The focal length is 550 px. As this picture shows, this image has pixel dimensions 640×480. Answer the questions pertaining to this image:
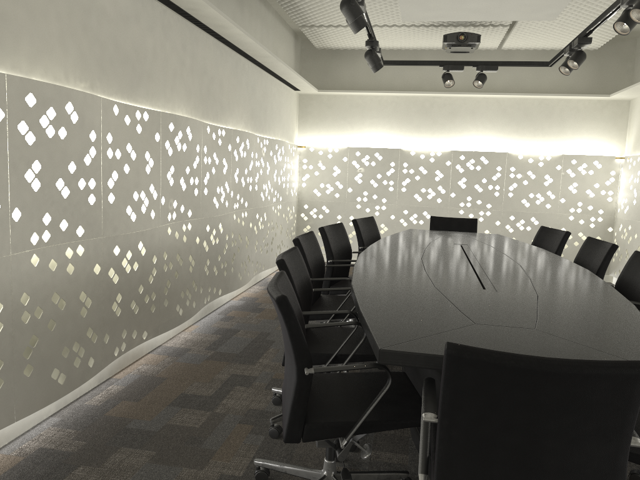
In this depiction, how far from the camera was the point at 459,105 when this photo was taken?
251 inches

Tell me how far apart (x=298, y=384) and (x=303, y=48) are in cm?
569

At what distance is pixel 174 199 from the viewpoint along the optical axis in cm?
339

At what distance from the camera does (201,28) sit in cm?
369

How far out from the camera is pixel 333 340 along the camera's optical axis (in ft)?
7.91

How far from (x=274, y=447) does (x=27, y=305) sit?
1.12m

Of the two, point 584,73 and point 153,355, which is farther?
point 584,73

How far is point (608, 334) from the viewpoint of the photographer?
170 centimetres

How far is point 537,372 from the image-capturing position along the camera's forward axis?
1.14 m

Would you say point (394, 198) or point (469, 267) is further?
point (394, 198)

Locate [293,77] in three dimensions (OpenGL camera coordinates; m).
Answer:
(-0.26, 1.61, -5.51)

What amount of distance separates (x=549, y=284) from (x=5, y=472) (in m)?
2.29

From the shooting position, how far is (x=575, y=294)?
2271mm

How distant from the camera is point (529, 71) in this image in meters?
6.19

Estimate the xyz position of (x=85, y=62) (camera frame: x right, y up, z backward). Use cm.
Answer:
(-106, 81, -251)

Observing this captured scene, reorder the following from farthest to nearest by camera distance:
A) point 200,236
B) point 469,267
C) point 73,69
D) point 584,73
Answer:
point 584,73, point 200,236, point 469,267, point 73,69

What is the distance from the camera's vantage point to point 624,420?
1.18 m

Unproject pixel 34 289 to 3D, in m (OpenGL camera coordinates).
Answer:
(-1.13, -0.20, -2.20)

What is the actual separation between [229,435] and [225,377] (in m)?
0.66

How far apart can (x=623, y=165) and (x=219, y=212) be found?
4.46m

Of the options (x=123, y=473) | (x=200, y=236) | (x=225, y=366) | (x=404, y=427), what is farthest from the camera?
(x=200, y=236)

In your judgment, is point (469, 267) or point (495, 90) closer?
point (469, 267)

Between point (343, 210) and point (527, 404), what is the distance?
5.47m
